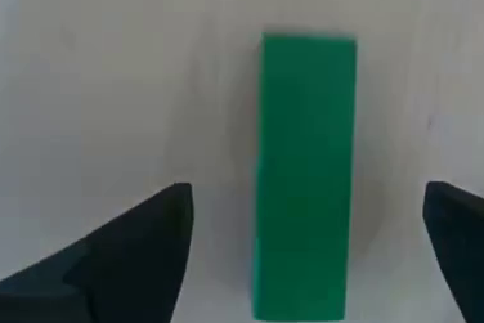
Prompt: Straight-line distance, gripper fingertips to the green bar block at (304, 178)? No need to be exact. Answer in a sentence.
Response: The green bar block at (304, 178) is 8 millimeters away.

